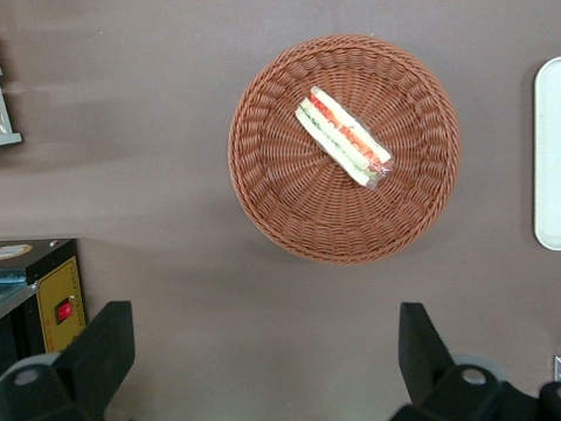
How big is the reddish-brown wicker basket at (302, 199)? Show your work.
Real size: about 29.1 cm
Edges: (229, 149), (459, 149)
Size in pixels = 459 - 229 = 230 px
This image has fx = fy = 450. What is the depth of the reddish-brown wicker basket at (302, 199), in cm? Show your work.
Distance = focal length * real size / size in pixels = 450 * 29.1 / 230 = 56.9 cm
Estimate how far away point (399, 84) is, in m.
0.591
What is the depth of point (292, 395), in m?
0.692
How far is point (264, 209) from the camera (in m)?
0.610
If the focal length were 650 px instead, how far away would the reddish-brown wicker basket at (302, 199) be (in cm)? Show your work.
Distance = focal length * real size / size in pixels = 650 * 29.1 / 230 = 82.2 cm
